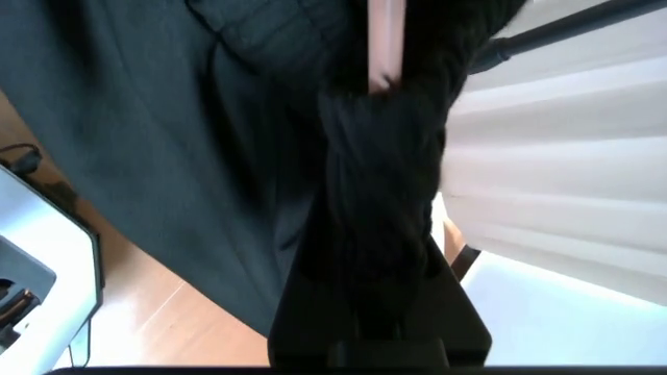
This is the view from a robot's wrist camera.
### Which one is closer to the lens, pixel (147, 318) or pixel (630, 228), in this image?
pixel (630, 228)

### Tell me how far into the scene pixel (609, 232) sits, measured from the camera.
86.7 centimetres

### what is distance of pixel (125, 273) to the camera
98.8 centimetres

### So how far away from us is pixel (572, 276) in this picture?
101.3 centimetres

